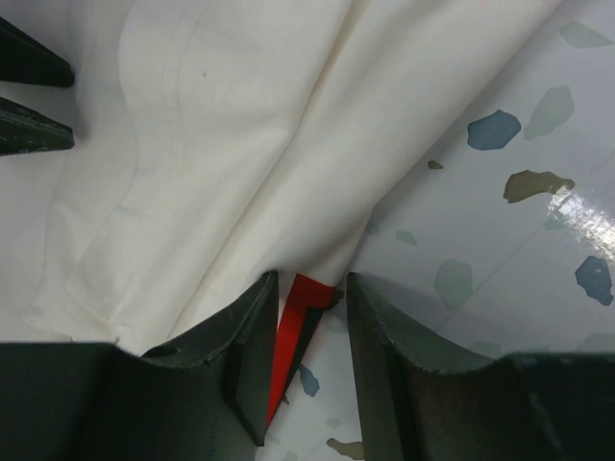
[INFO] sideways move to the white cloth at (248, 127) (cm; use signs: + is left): 2.5
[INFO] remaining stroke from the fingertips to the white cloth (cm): 4.5
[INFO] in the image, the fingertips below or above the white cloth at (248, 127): below
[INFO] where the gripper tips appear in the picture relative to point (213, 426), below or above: above
